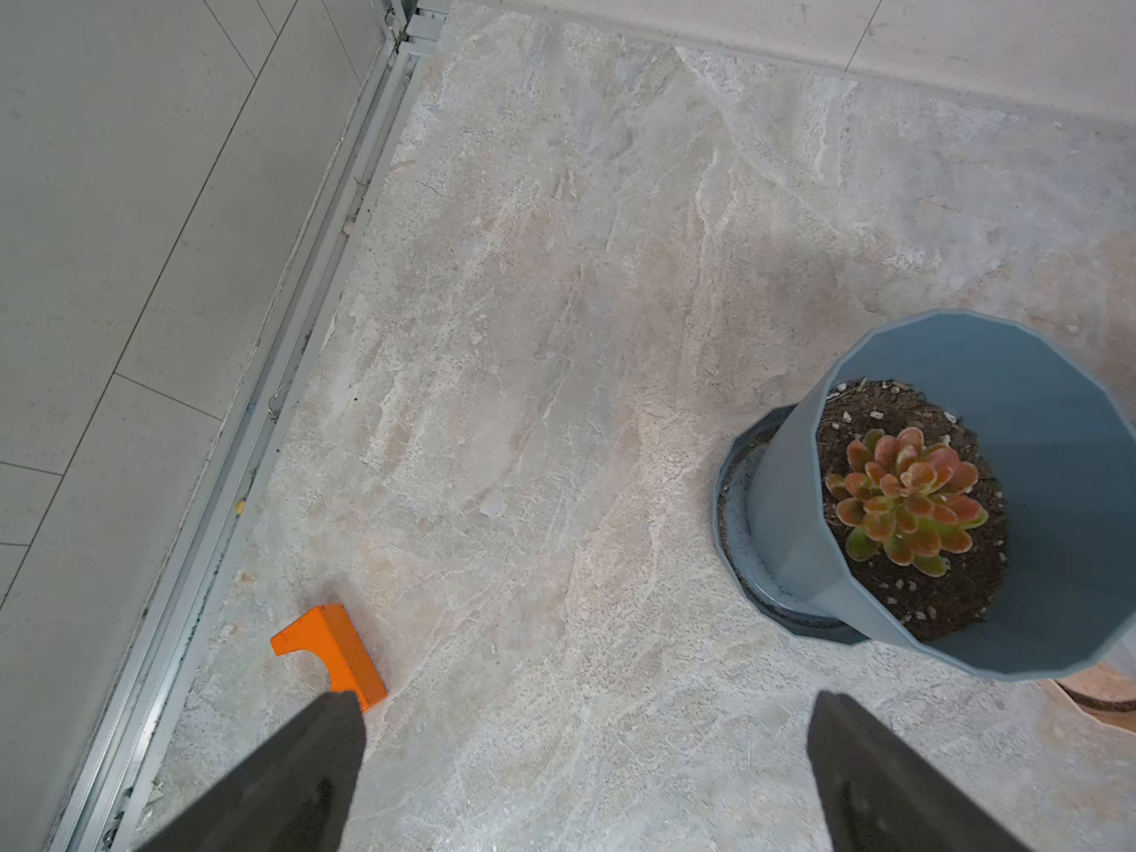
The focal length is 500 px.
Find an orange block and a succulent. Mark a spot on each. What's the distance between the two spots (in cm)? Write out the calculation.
Orange block: at (320, 633), depth ≈ 26.6 cm
Succulent: at (906, 506), depth ≈ 22.5 cm
Difference across the image ≈ 29.5 cm
Depth difference = 26.6 - 22.5 = 4.1 cm
Total distance = √(difference across the image² + depth difference²) = √(29.5² + 4.1²) = 29.8 cm
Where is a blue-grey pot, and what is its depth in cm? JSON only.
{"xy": [1060, 444], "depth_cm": 22.7}
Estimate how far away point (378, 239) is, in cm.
36.3
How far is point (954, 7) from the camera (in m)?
0.375
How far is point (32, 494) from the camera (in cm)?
25.9
